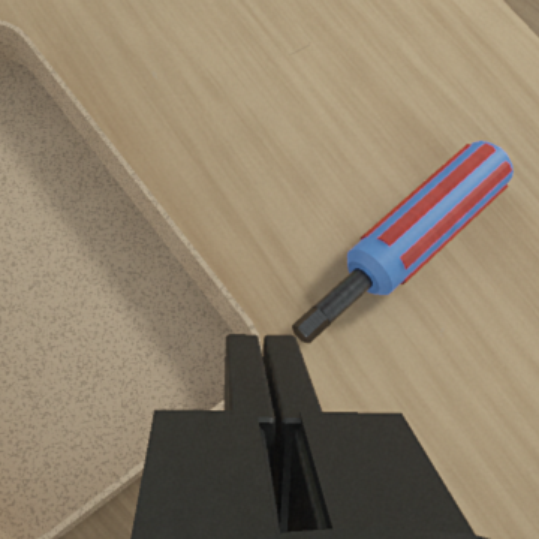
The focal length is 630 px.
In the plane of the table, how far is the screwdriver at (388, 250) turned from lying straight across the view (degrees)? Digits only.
44
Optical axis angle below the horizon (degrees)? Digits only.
67
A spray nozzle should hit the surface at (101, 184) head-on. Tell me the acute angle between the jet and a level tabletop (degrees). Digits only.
90
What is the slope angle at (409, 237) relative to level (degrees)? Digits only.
8
